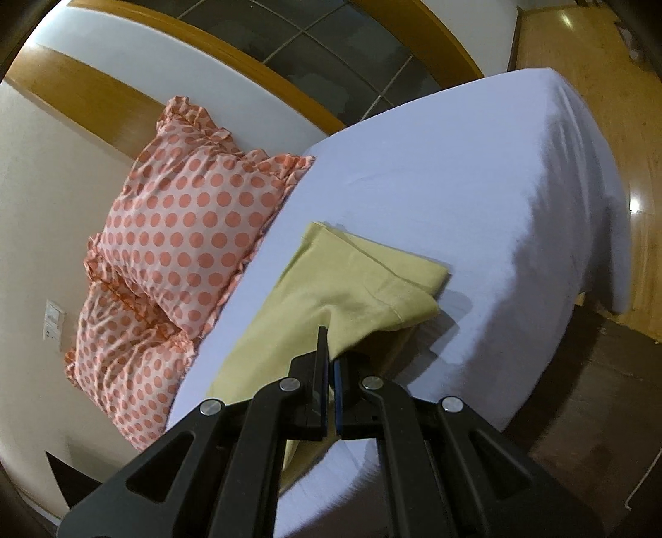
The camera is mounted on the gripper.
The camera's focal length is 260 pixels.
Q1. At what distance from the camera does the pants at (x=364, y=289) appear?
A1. Approx. 152 mm

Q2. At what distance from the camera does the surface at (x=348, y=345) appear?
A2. Approx. 103 mm

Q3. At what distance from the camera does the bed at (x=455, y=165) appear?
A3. Approx. 153 mm

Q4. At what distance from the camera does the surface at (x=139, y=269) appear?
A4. Approx. 420 mm

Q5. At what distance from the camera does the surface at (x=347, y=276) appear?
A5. Approx. 175 mm

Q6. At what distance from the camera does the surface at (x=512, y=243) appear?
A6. Approx. 96 mm

